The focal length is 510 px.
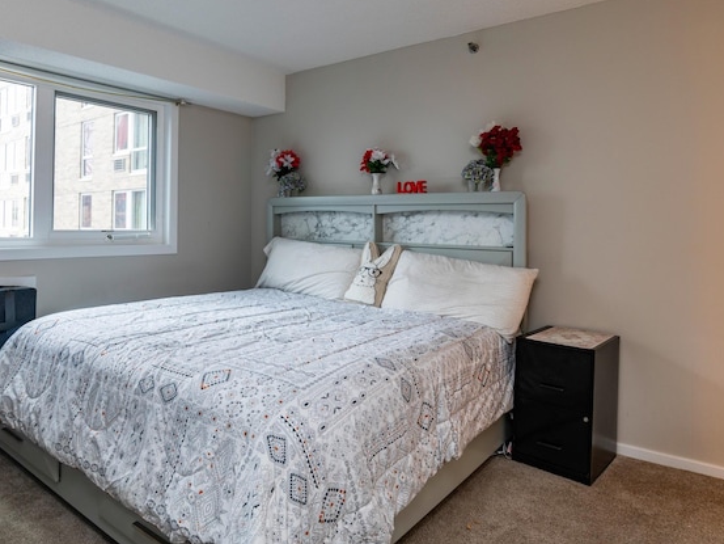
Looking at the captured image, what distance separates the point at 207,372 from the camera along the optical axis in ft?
5.46

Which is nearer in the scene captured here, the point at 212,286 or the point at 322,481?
the point at 322,481

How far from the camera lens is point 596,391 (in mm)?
2406

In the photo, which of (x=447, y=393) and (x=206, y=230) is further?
(x=206, y=230)

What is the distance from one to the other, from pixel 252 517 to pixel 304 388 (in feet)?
1.28

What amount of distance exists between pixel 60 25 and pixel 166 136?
1111 mm

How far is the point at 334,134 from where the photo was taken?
12.6 ft

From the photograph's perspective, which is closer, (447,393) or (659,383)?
(447,393)

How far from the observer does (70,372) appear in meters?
1.98

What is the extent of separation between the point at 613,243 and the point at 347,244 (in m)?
1.75

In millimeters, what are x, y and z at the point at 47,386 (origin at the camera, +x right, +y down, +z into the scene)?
(-1317, 477, 2074)

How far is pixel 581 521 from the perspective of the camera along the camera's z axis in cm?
208

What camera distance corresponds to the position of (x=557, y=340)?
2.55m

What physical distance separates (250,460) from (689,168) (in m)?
2.46

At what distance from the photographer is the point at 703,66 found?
250 cm

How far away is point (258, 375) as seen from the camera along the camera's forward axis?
164 cm

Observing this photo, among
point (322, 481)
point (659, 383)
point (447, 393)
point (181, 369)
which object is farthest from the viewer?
point (659, 383)

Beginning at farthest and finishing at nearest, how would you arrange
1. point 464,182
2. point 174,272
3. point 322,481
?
point 174,272, point 464,182, point 322,481

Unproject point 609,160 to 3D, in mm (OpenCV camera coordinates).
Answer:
(1318, -594, 2743)

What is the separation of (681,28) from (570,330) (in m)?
1.60

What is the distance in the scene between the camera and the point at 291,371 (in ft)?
5.55

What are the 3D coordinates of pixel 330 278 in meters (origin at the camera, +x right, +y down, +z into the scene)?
(-0.21, 0.04, 3.36)

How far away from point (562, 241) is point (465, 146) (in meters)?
0.85
